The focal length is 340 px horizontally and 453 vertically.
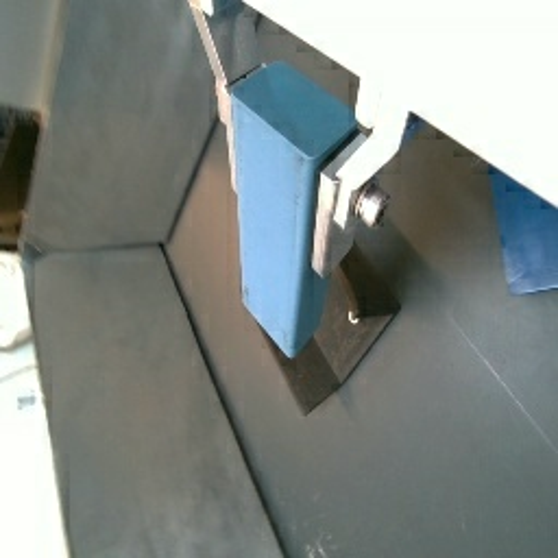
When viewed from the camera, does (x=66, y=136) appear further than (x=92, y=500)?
Yes

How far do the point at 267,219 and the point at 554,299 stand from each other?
0.20 metres

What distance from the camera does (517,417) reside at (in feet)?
0.75

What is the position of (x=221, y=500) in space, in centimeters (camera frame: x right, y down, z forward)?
(-5.7, 18.6, 37.9)

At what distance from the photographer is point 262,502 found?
1.260ft

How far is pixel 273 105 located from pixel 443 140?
0.20 m

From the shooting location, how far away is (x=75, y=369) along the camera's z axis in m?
0.46

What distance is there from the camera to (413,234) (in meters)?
0.28

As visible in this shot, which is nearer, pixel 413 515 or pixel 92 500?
pixel 413 515

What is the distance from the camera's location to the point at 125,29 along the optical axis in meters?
0.41

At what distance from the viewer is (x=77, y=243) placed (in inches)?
21.30

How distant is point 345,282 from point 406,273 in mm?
66

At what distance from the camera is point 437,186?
0.874 feet

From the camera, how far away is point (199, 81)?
0.43 m

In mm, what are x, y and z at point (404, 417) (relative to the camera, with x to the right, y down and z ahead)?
(109, 86, 281)

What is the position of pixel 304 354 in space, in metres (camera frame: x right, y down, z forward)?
(0.030, 0.054, 0.326)

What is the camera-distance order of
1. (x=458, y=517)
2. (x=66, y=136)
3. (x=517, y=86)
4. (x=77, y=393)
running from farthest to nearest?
1. (x=66, y=136)
2. (x=77, y=393)
3. (x=458, y=517)
4. (x=517, y=86)

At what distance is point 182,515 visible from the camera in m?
0.38

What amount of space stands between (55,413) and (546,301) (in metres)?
0.52

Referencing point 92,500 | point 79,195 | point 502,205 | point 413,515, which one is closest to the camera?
point 502,205

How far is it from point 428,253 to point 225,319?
0.825 ft

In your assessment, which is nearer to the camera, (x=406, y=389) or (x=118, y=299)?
(x=406, y=389)

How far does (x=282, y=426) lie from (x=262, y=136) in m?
0.30
